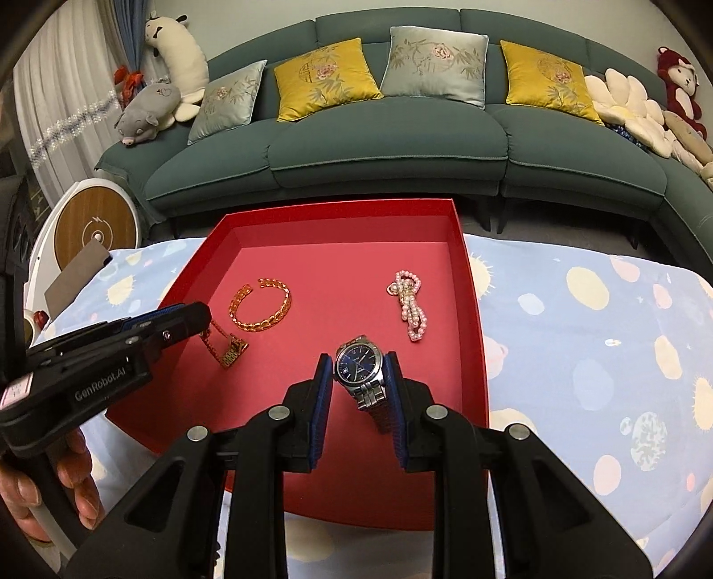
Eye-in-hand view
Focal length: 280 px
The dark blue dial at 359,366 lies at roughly 116 mm from the camera.
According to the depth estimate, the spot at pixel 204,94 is 1015 mm from the camera.
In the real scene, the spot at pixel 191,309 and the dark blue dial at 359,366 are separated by 103 mm, point to point.
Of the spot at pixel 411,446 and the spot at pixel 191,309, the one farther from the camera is the spot at pixel 191,309.
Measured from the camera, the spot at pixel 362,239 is 271 mm away.
